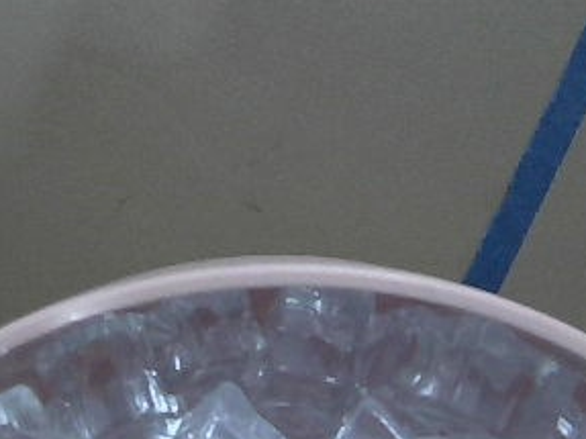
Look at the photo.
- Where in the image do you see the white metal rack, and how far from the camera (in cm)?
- Can't see any white metal rack.
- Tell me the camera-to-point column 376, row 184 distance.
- 24.6 centimetres.
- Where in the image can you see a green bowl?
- Green bowl not found.
